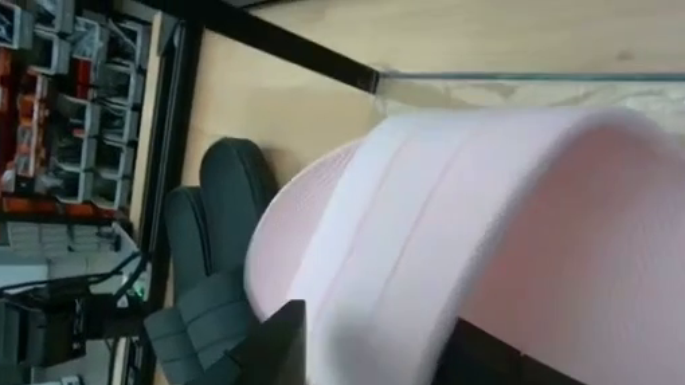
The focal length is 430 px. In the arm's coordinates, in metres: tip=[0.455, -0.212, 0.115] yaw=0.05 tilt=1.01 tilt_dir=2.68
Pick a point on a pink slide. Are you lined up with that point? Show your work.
Pink slide: at (598, 278)
Going straight down, the gripper lands at: (356, 315)
Offset right in the picture ≈ 0.028 m
Offset up in the picture ≈ 0.010 m
Picture right, in the arm's axes = (cos(yaw), sin(yaw)) = (cos(0.05), sin(0.05)) = (0.999, 0.050)
Picture up, in the arm's axes = (-sin(yaw), cos(yaw)) = (-0.050, 0.999)
Move = offset right × picture right + offset up × picture up = 0.028 × (0.999, 0.050) + 0.010 × (-0.050, 0.999) = (0.027, 0.011) m
Target = tip + move = (0.455, -0.212) + (0.027, 0.011) = (0.482, -0.201) m
Distance to move = √(0.027² + 0.011²) = 0.029 m
Lined up (within 0.02 m)? 0.029 ≥ 0.02, so no
